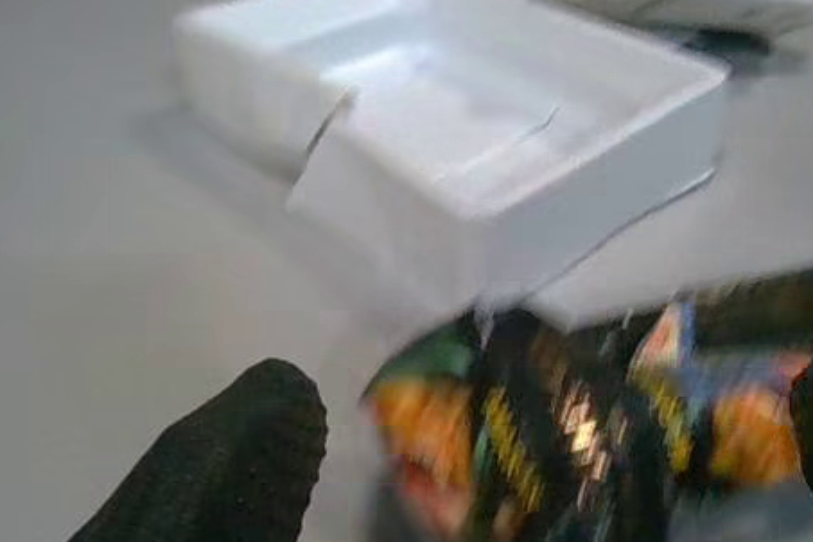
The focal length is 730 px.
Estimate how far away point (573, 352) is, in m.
0.128
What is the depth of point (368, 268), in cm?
18.8
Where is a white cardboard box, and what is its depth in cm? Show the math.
Pixel: (478, 131)
Edges: (177, 46), (648, 210)
Span in pixels = √((648 − 177)² + (210 − 46)²) = 499 px
Physical span ≈ 15.7 cm
Depth = focal length × physical span / span in pixels = 730 × 15.7 / 499 = 23.0 cm
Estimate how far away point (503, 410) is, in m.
0.121
